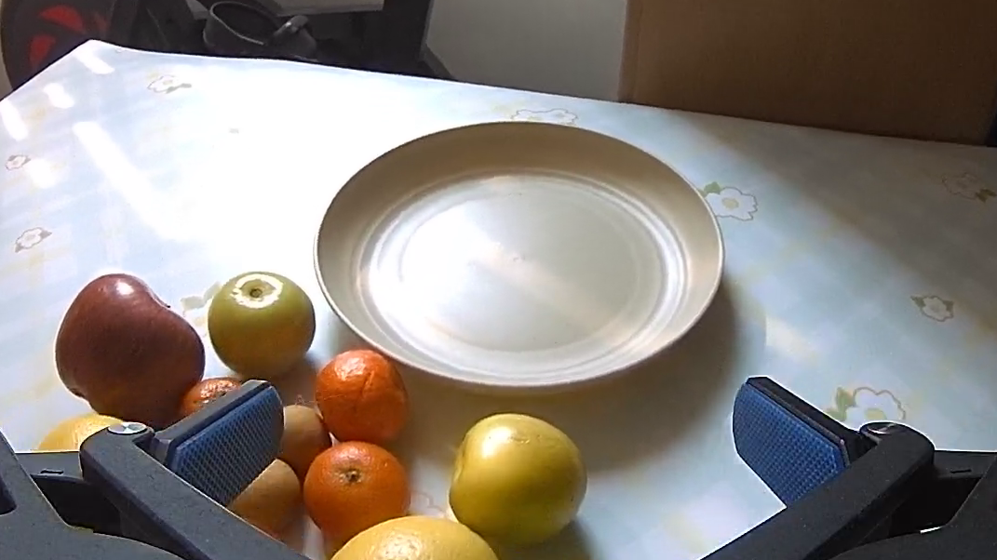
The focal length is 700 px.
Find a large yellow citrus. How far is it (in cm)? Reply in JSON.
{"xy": [413, 554], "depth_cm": 18.7}
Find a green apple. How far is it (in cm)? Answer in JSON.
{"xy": [260, 323], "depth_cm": 27.2}
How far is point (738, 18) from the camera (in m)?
0.470
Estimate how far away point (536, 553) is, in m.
0.230
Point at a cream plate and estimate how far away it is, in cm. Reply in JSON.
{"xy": [519, 258], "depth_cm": 35.0}
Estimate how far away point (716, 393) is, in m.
0.288
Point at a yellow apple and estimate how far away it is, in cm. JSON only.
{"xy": [517, 476], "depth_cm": 21.6}
